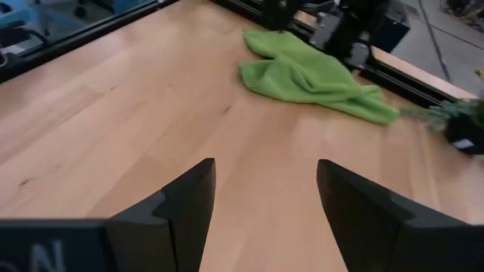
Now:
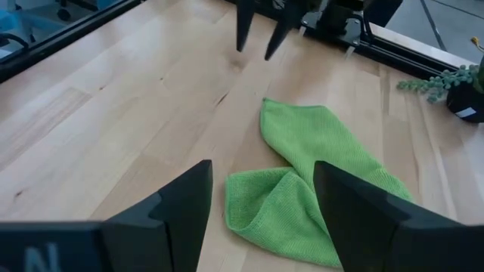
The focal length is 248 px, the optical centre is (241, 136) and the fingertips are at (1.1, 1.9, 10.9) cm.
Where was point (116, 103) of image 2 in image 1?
[124, 104]
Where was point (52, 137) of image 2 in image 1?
[61, 131]
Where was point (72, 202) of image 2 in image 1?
[75, 195]
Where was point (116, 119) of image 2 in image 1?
[124, 119]
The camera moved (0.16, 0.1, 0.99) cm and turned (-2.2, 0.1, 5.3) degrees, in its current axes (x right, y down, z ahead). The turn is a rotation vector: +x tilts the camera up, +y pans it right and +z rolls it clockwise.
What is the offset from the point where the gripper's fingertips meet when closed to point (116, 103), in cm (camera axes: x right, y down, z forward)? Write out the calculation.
Match in image 1: (124, 104)
Lens distortion: small
With the camera's turn undone = (124, 104) rotated by (2.2, -0.1, -5.3) degrees = (120, 105)
Shift in x = 120 - 116 = 4 px, too small to triangulate
Estimated depth ≈ 29.8 cm
Right of the camera = (x - centre x) · depth / focal length = (116 - 241) · 29.8 / 248 = -15.0 cm
Down from the camera = (y - centre y) · depth / focal length = (103 - 136) · 29.8 / 248 = -4.0 cm
Offset = (right, down, depth) - fingertips = (-15.0, -4.0, 29.8) - (1.1, 1.9, 10.9) = (-16.1, -5.9, 18.9) cm
Between the fingers? no
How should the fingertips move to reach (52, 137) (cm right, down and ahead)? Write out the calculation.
Match in image 1: (61, 131)
Lens distortion: small
With the camera's turn undone = (61, 131) rotated by (2.2, -0.1, -5.3) degrees = (60, 138)
Shift in x = 60 - 52 = 8 px, too small to triangulate
Estimated depth ≈ 25.4 cm
Right of the camera ≈ -19.6 cm
Down from the camera ≈ 0.1 cm
Offset = (right, down, depth) - fingertips = (-19.6, 0.1, 25.4) - (1.1, 1.9, 10.9) = (-20.7, -1.8, 14.5) cm
Between the fingers? no
